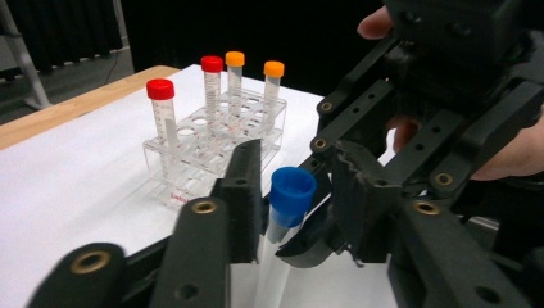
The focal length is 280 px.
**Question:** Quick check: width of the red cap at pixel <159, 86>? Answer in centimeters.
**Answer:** 2.0 cm.

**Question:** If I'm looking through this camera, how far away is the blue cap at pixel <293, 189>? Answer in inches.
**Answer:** 4.0 in.

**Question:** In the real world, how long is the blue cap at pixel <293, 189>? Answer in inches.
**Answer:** 0.9 in.

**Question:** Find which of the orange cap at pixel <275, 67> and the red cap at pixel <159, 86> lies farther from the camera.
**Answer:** The orange cap.

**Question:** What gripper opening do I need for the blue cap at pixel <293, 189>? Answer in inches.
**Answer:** 0.6 in.

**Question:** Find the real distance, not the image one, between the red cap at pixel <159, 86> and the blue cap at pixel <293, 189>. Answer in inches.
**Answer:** 6.5 in.

